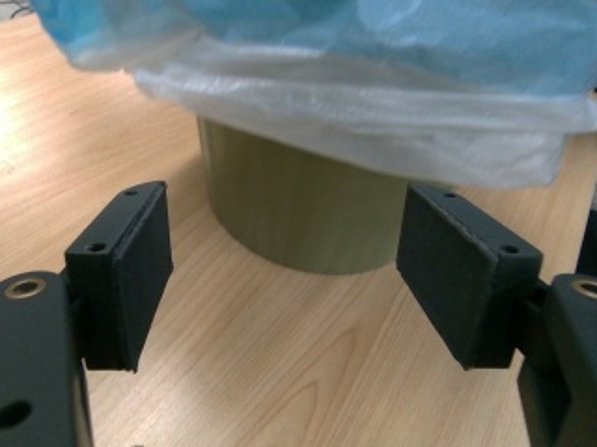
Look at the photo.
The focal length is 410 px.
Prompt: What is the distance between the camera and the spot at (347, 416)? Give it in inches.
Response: 7.9 inches

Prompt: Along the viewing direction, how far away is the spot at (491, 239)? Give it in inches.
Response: 3.3 inches

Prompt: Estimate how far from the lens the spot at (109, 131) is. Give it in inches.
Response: 12.7 inches

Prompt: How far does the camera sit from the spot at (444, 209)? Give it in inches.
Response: 3.8 inches

